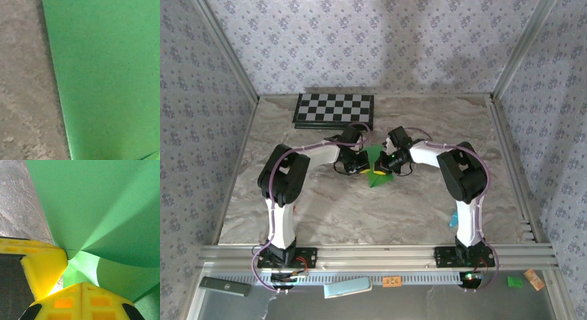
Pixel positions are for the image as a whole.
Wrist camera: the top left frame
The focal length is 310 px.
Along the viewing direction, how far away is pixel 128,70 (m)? About 0.078 m.
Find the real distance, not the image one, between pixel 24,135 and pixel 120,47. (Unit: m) Just about 0.030 m.
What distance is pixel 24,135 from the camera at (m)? Somewhere near 0.073 m.
